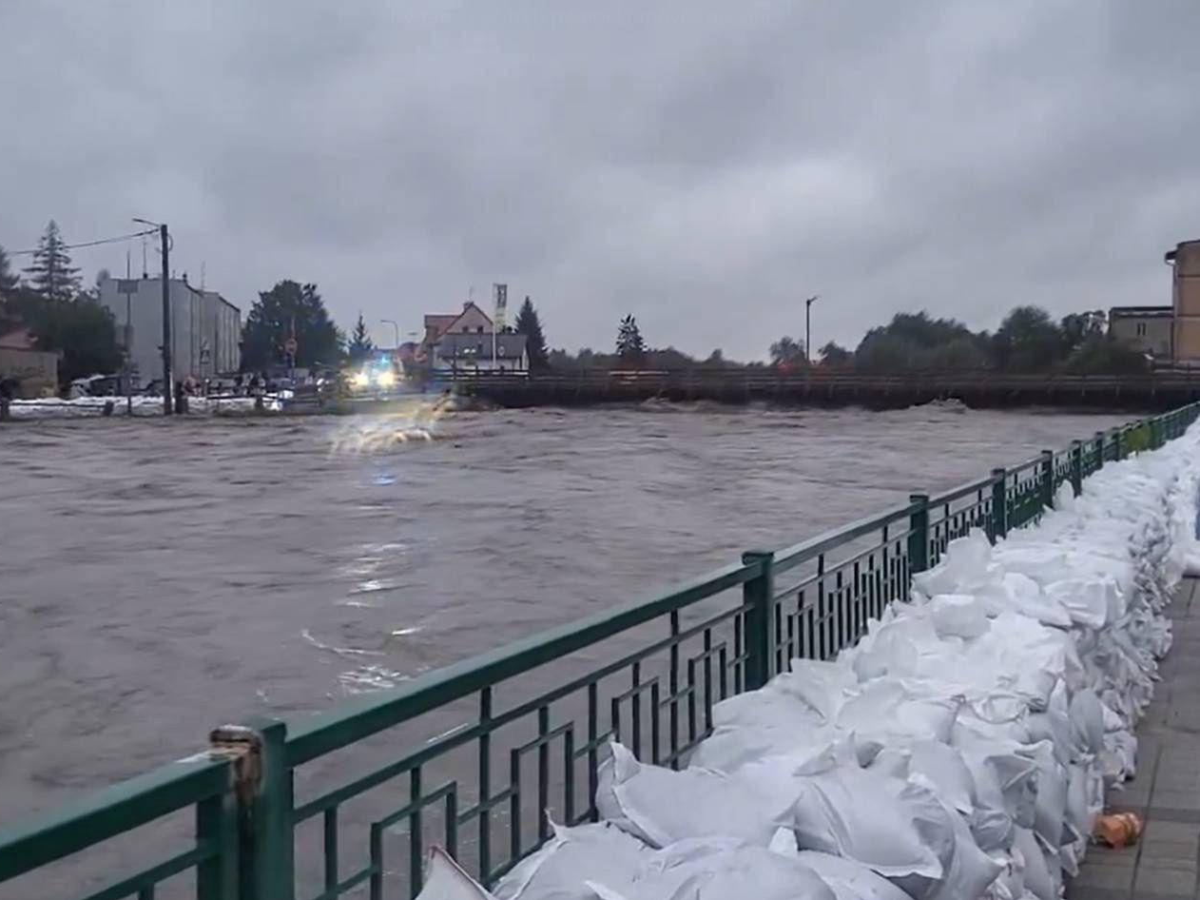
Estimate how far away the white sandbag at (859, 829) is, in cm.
310.0
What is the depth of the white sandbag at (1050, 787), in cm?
416.0
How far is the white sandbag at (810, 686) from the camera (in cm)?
434.8
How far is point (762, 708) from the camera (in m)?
4.141
